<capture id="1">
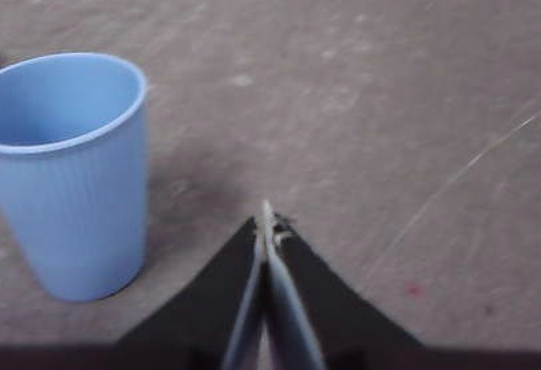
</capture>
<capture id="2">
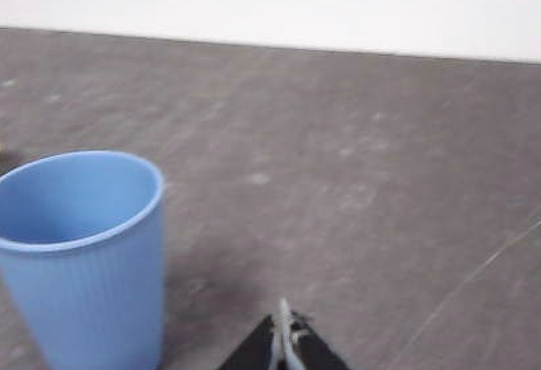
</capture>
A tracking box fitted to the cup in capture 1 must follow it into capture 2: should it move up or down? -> down
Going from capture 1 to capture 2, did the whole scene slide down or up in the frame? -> down
